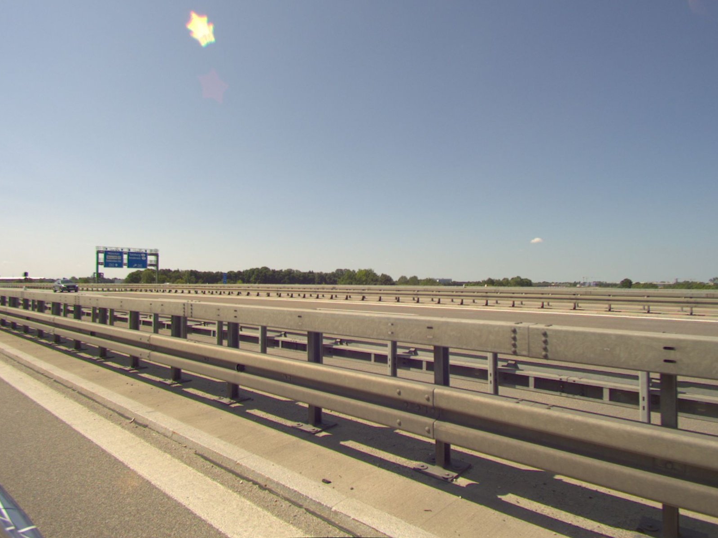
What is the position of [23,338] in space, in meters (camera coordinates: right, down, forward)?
(-7.80, 1.58, 10.16)

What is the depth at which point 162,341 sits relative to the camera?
1218 centimetres

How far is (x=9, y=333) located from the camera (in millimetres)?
11240

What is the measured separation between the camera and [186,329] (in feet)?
29.6

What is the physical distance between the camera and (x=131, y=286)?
5517 cm

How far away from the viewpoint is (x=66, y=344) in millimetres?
9182

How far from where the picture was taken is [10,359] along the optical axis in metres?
7.86

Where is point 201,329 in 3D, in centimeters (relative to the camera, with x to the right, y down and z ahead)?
(-309, 116, 870)

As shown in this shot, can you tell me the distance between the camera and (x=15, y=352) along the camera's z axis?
8305mm

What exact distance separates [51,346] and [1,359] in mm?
1000

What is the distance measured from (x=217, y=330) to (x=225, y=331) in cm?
27

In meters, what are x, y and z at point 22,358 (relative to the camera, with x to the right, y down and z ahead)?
(-5.79, 1.51, 7.54)

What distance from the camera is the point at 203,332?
9055mm

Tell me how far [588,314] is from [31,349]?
1815 centimetres

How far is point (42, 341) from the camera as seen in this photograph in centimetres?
967
